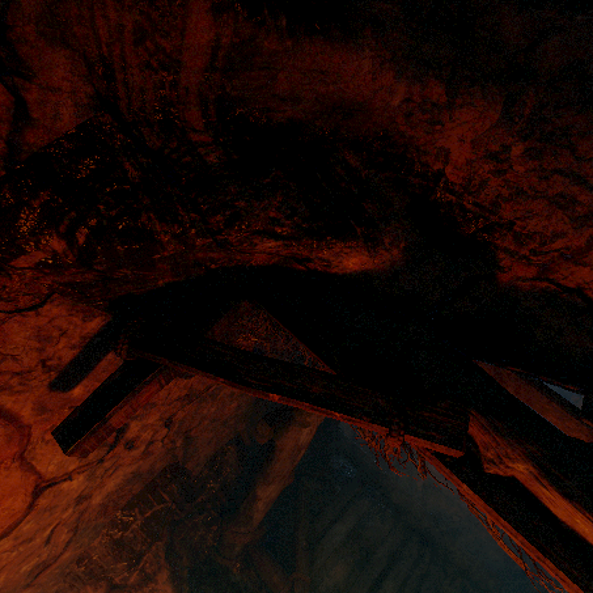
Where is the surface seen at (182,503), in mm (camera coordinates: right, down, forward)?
(-1311, 2424, 5238)

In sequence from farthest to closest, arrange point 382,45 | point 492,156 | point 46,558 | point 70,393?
point 46,558 > point 70,393 > point 492,156 > point 382,45

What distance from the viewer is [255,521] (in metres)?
5.16

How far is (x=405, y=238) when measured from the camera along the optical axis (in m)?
2.15

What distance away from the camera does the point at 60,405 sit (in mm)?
2762

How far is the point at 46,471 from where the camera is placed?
2.98 meters

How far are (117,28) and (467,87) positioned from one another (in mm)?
1432

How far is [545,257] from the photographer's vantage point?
74.7 inches

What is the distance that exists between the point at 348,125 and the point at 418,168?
422 mm

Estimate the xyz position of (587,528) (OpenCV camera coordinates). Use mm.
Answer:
(1195, 949, 1647)

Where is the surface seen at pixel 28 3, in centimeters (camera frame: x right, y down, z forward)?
(-84, -93, 138)

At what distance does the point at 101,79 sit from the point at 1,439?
2.05m

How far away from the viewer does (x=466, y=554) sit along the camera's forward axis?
265 inches

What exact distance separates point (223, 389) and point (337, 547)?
158 inches

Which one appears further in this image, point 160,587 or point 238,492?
point 238,492

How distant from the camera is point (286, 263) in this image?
2280mm

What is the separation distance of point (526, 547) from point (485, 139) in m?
1.80

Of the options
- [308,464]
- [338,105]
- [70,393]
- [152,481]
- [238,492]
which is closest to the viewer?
[338,105]

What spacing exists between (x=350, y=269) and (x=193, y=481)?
4057mm

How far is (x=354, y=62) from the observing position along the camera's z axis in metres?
1.72

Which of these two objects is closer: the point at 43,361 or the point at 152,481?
the point at 43,361

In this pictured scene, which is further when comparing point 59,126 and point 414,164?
point 414,164

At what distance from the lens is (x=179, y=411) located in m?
4.01
